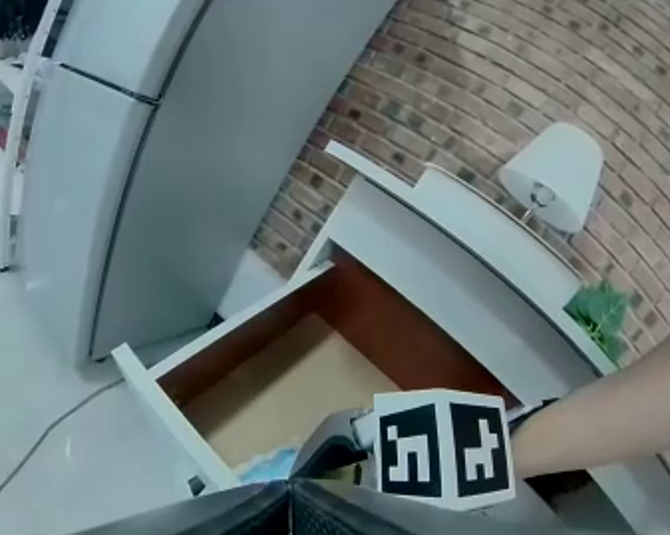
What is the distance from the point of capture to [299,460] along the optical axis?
0.251m

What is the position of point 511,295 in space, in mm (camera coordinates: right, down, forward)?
(180, 22, 293)

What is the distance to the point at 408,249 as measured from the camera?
334 millimetres

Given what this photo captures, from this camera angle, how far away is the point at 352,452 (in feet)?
0.736

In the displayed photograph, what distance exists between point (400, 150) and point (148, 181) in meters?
0.666

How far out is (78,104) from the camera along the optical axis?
1.515 ft

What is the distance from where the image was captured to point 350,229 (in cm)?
35.9

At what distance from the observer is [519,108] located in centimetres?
75.7

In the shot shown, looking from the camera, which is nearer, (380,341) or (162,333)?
(380,341)

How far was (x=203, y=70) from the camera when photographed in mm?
487

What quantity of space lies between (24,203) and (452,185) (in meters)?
1.037

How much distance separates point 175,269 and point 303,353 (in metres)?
0.522

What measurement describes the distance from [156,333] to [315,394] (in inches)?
27.09

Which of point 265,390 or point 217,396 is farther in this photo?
point 265,390

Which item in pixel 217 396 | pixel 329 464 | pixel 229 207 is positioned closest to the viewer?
pixel 329 464

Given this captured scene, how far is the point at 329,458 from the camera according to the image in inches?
9.51

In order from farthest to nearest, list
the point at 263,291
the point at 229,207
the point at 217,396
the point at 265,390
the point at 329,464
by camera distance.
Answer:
1. the point at 263,291
2. the point at 229,207
3. the point at 265,390
4. the point at 217,396
5. the point at 329,464

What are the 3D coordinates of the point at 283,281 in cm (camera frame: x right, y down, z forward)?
(-17.4, 4.4, 101.7)

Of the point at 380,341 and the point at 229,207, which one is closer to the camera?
the point at 380,341

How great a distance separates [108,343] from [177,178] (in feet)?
1.539

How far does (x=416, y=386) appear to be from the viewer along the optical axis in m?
0.409

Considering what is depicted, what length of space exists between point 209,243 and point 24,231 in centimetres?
57.3

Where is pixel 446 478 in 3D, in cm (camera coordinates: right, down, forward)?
(6.1, 10.2, 12.7)
